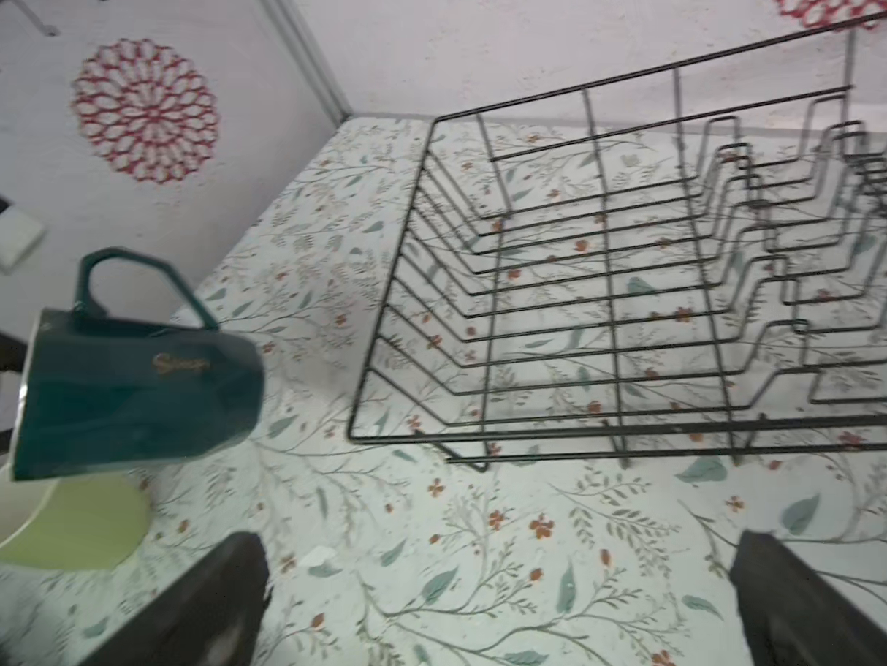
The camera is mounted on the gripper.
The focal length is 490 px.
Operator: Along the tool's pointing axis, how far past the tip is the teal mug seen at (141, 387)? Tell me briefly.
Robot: Roughly 14.8 cm.
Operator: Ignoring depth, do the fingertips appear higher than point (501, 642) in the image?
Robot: Yes.
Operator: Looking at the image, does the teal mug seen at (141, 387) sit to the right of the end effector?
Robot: No
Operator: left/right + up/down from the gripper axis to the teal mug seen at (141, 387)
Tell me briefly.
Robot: You'd move 18.9 cm left and 7.6 cm down.
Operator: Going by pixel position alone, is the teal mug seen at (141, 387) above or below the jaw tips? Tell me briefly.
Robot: The teal mug seen at (141, 387) appears above the jaw tips in the 2D image.
